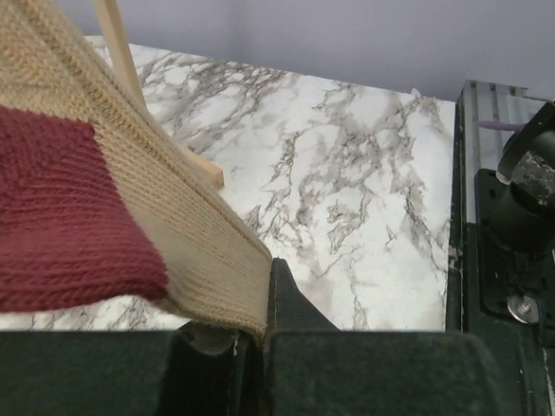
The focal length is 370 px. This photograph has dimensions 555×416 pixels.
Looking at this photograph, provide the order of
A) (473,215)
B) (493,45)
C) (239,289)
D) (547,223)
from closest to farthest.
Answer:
(239,289)
(547,223)
(473,215)
(493,45)

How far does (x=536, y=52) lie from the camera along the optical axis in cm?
53.2

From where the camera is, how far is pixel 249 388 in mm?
82

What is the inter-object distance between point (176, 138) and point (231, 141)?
7.3 cm

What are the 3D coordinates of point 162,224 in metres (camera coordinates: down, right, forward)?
(0.004, -0.026, 0.084)

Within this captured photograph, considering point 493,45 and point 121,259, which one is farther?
point 493,45

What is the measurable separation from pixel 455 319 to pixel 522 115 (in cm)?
37.2

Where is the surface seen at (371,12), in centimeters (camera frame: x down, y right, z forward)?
(-29.3, 14.1, 56.0)

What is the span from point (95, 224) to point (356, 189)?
15.38 inches

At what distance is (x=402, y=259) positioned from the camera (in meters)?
0.37

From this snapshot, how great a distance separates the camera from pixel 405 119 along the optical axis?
1.746ft

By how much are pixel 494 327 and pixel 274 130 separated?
349 millimetres

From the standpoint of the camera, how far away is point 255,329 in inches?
3.32

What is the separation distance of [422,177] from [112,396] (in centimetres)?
46.8

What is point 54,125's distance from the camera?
0.07 metres

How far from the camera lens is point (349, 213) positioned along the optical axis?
41.3 cm

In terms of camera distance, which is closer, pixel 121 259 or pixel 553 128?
pixel 121 259

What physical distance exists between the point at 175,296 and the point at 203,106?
514mm

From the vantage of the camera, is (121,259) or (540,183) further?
(540,183)

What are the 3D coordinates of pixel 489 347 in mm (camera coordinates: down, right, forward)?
(120, 182, 309)

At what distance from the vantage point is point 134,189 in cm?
8.3

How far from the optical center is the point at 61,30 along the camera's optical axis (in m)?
0.08

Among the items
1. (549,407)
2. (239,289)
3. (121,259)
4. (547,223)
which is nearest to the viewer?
(121,259)
